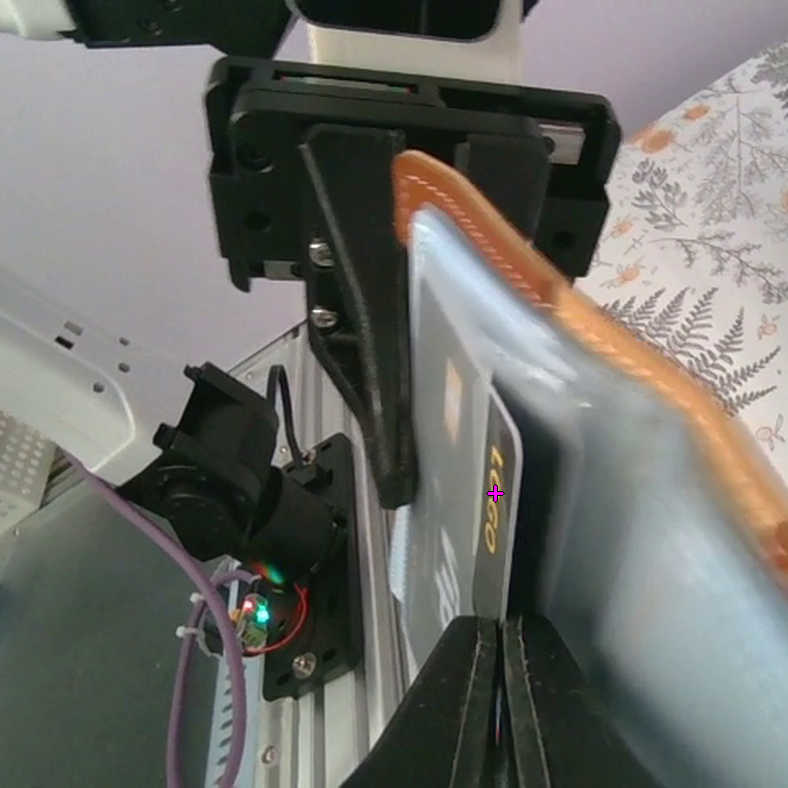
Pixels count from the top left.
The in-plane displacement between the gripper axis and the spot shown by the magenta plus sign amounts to 0.1 inches left and 0.9 inches up.
